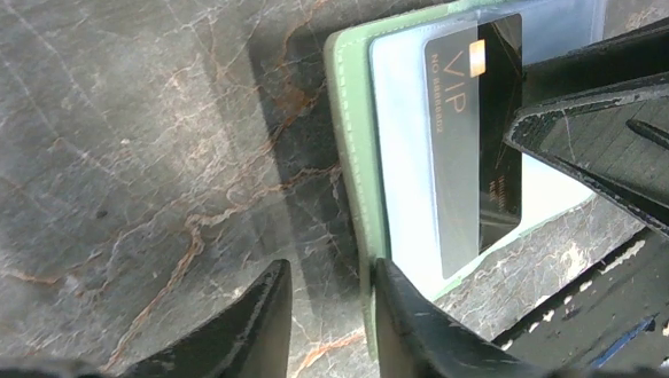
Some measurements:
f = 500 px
Question: what is distance of the point at x=363, y=333 to the camera
Answer: roughly 7.2 inches

Question: How much larger is the depth of the point at x=488, y=223 than that of the point at x=31, y=266?
Answer: roughly 2.9 inches

Question: How far is the point at x=578, y=84 to the point at x=31, y=266?
Answer: roughly 7.2 inches

Question: Estimate the true distance between the point at x=488, y=223 and the point at x=650, y=238.
Answer: roughly 6.8 inches

Question: What is the depth value of the point at x=650, y=238?
Answer: roughly 11.8 inches

Question: Give me the range from the camera to the point at x=308, y=349.
Answer: roughly 6.7 inches

Question: Estimate depth: the point at x=578, y=84.
Answer: roughly 7.1 inches

Question: Measure how far the point at x=363, y=333 and the point at x=308, y=349 are from each other.
Answer: roughly 0.9 inches

